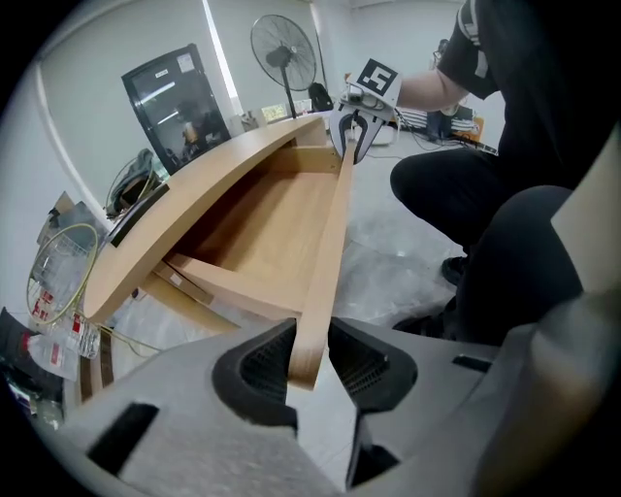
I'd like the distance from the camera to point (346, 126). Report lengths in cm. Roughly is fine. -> 26 cm.
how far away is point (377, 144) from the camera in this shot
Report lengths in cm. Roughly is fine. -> 137 cm.
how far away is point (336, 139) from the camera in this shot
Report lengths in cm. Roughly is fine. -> 25 cm.
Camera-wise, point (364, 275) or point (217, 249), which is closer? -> Point (217, 249).
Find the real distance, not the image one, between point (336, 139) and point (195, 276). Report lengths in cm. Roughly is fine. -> 32 cm.
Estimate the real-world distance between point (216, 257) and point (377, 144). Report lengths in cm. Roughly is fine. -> 191 cm.
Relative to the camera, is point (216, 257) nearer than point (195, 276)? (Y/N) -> N.
